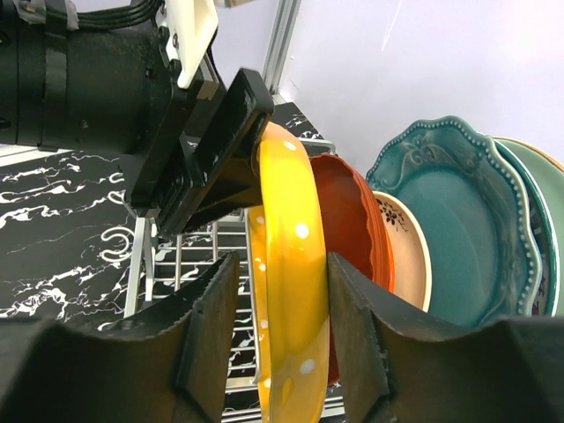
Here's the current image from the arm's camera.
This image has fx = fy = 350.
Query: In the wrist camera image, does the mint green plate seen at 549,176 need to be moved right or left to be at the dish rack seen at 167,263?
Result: Left
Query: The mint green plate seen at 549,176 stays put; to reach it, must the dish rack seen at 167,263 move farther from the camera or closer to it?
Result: Closer
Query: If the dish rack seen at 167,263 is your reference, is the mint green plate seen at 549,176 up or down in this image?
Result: Up
